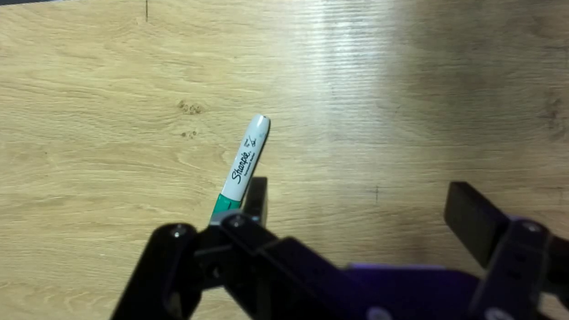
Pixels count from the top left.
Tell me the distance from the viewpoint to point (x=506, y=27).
285 mm

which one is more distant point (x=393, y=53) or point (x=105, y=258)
point (x=105, y=258)

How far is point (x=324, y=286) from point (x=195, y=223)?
288 mm

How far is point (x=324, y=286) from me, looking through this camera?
79 mm

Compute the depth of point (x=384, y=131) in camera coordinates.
308 mm

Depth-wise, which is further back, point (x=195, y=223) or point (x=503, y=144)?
point (x=195, y=223)

